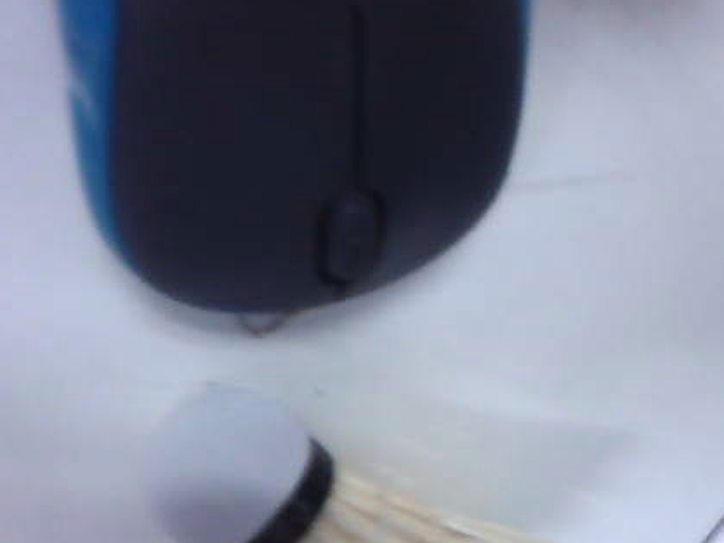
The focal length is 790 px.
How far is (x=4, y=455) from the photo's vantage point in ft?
0.432

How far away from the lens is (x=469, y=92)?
0.316 feet

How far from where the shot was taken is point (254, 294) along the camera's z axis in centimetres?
11.2

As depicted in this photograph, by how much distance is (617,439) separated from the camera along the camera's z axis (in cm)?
18.2

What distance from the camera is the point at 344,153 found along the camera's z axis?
0.092m

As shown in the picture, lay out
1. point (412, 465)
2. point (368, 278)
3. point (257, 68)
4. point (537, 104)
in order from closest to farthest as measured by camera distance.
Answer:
point (257, 68)
point (368, 278)
point (537, 104)
point (412, 465)

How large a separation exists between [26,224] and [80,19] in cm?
4.4

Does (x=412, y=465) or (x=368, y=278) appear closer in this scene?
(x=368, y=278)

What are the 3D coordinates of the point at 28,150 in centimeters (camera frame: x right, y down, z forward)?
(-4.5, -1.6, 11.2)

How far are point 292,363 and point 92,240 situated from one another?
0.132 ft

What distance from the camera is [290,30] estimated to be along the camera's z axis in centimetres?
8.0

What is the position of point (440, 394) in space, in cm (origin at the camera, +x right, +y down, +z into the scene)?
(1.6, 2.5, 15.7)

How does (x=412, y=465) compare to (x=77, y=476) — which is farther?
(x=412, y=465)

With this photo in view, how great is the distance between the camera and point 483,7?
0.090 m

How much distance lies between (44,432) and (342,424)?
51 millimetres

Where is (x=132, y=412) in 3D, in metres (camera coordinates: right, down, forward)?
(-0.038, 0.024, 0.136)

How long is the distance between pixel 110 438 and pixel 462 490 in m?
0.076

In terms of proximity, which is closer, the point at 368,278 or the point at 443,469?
the point at 368,278

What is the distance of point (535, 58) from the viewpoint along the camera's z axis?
0.130 metres

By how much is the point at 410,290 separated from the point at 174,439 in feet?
0.160

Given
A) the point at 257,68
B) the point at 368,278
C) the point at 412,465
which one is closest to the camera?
the point at 257,68

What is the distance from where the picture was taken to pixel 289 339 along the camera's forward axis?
13.9cm

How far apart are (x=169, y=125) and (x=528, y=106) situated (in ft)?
0.227
